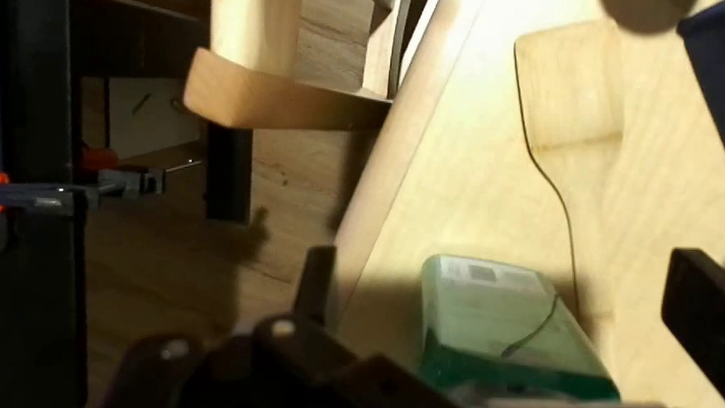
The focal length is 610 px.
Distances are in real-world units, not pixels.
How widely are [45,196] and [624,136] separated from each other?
1.277ft

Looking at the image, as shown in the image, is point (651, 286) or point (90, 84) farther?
point (90, 84)

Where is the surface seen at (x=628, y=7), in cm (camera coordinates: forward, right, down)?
(36.3, 16.2, -11.9)

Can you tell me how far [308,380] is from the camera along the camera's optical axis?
0.097 meters

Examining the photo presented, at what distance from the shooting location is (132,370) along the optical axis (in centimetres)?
10.3

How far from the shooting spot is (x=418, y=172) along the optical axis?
39.4 cm

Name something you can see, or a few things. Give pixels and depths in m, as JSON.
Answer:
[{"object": "wooden spatula", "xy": [573, 88], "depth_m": 0.369}]

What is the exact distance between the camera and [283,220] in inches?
49.94

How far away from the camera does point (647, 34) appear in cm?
36.5

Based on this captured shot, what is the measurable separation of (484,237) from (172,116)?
71.1 centimetres

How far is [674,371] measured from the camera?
0.406 meters

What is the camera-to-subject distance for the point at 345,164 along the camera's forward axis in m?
1.248

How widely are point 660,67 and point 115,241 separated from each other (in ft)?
3.931

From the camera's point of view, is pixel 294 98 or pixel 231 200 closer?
pixel 294 98

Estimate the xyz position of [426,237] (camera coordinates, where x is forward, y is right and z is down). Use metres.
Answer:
(0.402, 0.043, 0.022)

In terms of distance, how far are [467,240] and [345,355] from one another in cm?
30.4

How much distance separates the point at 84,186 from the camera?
0.445 meters

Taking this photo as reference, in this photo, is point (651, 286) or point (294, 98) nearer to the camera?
point (294, 98)
